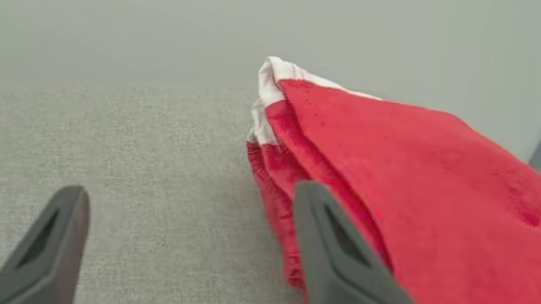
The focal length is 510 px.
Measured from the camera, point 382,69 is 85 centimeters away.
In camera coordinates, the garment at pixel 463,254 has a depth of 24 centimeters.
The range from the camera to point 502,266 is 24 centimeters.
